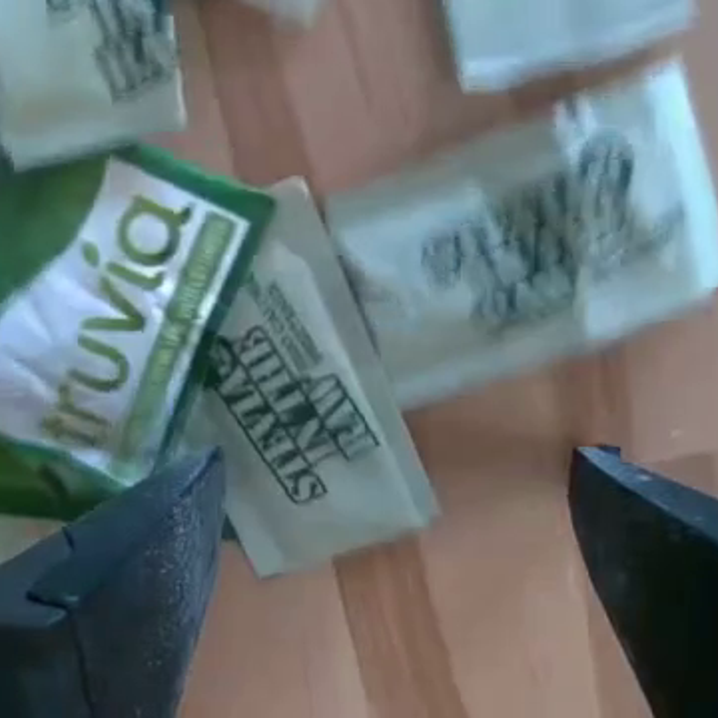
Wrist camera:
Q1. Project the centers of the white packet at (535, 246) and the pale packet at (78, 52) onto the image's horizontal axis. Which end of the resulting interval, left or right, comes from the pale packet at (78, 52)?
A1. left

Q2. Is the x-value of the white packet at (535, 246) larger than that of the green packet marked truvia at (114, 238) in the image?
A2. yes

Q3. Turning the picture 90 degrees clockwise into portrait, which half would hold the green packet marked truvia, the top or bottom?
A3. top

